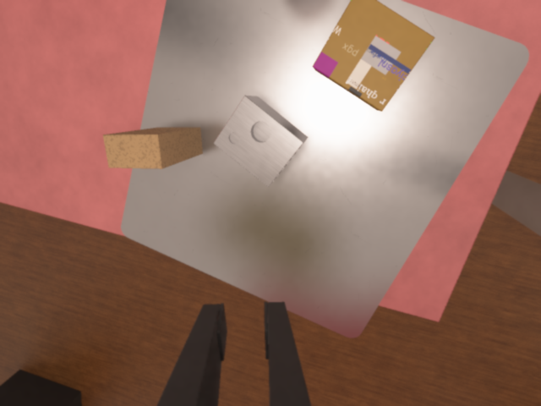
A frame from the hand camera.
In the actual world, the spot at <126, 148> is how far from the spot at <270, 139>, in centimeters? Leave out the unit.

14.9

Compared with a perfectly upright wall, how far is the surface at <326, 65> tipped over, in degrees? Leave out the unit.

90

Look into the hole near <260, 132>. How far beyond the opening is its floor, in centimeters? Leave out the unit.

1.0

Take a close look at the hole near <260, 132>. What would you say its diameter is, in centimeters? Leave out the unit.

2.2

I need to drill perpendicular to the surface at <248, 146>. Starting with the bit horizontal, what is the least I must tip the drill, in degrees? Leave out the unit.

90

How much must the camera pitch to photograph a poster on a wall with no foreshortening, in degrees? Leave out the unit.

69

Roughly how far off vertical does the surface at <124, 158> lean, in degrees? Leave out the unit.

90

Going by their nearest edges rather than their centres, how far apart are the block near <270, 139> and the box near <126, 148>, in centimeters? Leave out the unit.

3.8

